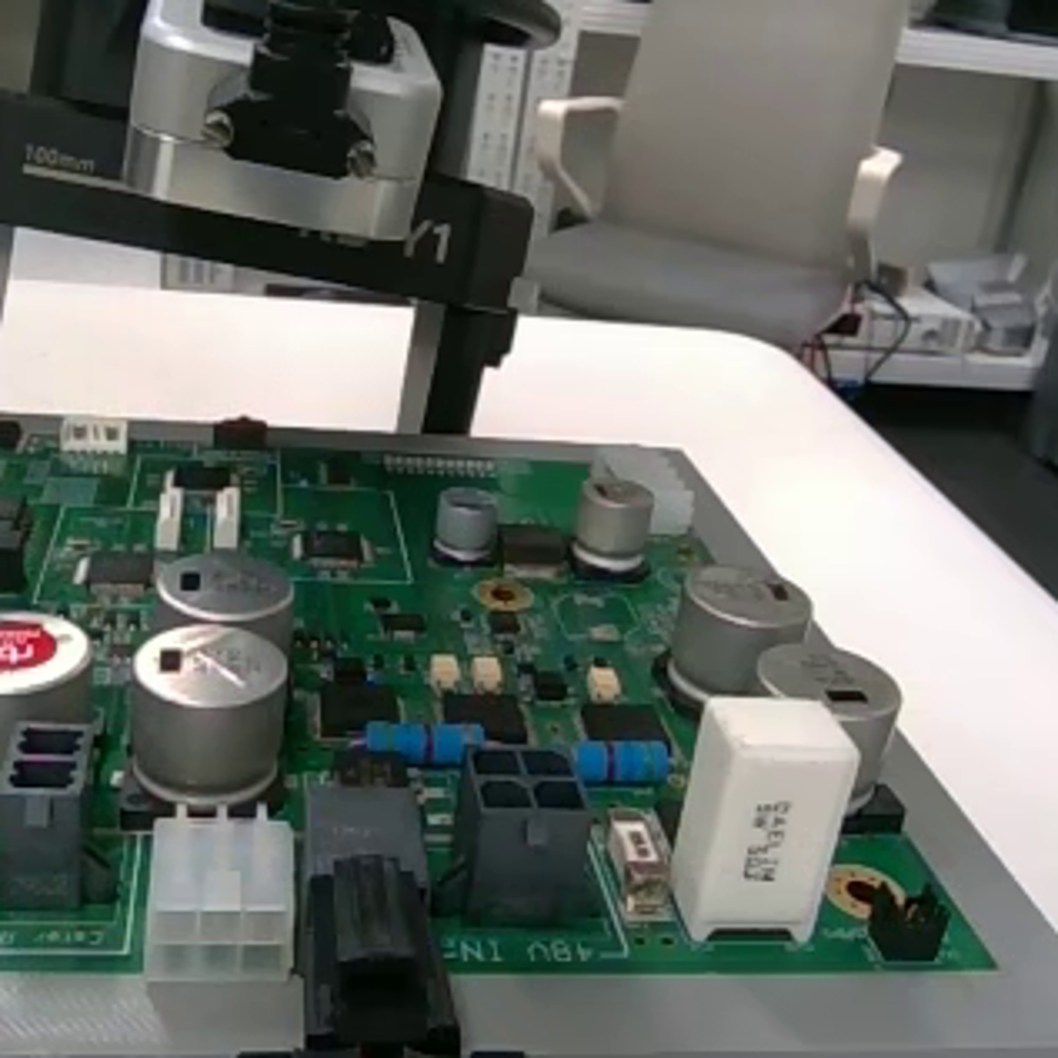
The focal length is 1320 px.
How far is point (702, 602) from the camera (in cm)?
17.9
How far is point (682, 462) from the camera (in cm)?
26.4
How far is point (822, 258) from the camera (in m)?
1.993
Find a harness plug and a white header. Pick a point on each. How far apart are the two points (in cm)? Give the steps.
Harness plug: pixel (368, 962), depth ≈ 10.9 cm
White header: pixel (225, 899), depth ≈ 12.5 cm
Difference across the image ≈ 1.4 cm
Depth difference = 12.5 - 10.9 = 1.6 cm
Distance = sqrt(difference across the image^2 + depth difference^2) = sqrt(1.4^2 + 1.6^2) = 2.1 cm
